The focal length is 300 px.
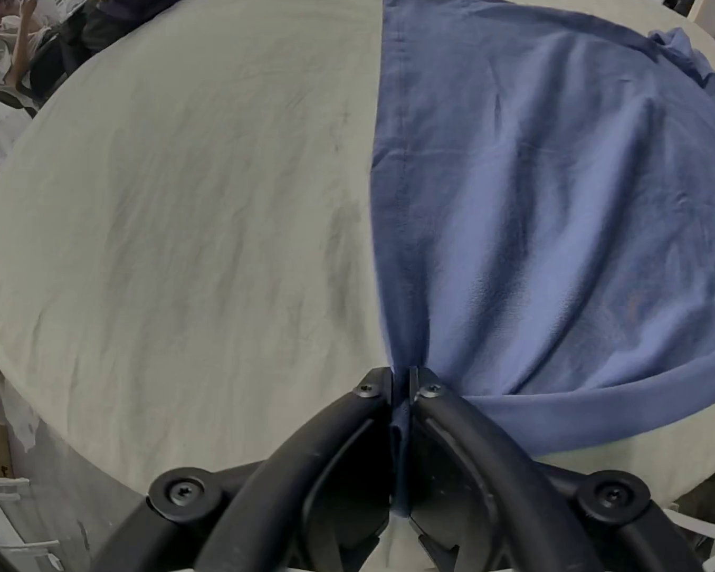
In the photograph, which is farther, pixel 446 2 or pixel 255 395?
pixel 446 2

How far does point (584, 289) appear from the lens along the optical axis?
0.128m

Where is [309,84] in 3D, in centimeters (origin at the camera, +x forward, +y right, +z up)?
(20.1, -4.3, 15.8)

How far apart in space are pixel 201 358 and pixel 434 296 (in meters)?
0.128

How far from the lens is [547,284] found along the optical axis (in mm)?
134

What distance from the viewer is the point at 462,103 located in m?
0.173

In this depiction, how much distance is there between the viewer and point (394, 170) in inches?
6.42

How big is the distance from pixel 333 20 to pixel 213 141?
0.668ft

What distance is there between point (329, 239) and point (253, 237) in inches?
1.78

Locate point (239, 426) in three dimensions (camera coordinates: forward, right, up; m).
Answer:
(0.138, -0.061, -0.072)

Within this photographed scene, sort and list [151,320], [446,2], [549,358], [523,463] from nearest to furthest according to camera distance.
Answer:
[523,463] → [549,358] → [151,320] → [446,2]

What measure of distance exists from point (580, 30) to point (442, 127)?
0.290 metres

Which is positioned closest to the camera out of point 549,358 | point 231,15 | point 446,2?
point 549,358

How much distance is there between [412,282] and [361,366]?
48 mm

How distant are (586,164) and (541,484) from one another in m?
0.197

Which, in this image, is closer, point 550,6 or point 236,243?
point 236,243

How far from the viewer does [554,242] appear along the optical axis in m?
0.140

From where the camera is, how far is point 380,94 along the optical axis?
186mm

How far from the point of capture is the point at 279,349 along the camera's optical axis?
0.149 m

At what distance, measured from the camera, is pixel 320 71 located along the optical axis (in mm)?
206

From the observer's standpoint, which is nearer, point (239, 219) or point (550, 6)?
point (239, 219)

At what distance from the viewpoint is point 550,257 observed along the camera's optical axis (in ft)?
0.453

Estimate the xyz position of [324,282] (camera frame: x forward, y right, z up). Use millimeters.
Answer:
(154, -17, 2)
